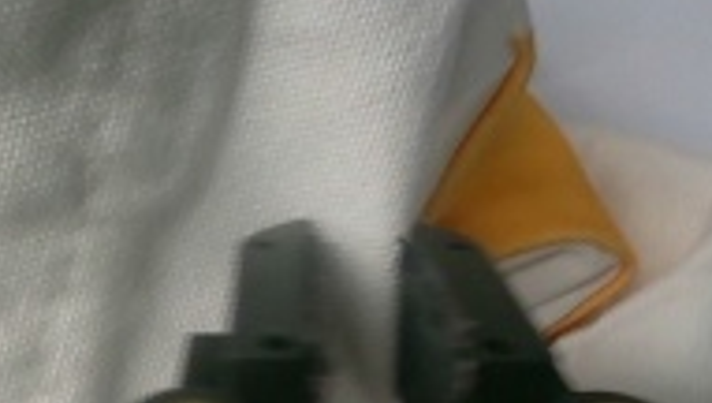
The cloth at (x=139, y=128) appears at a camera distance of 11.7 centimeters.
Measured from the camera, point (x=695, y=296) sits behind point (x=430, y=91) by 5.8 centimeters.
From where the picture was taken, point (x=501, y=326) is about 8.1 centimeters away.
